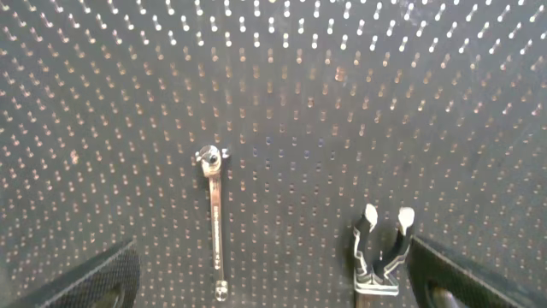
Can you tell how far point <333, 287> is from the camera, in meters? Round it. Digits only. 0.33
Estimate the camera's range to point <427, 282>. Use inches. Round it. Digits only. 3
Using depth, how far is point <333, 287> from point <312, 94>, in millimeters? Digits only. 232
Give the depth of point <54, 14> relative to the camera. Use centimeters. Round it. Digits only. 25
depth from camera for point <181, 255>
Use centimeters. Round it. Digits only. 33
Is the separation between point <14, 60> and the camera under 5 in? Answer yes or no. No.
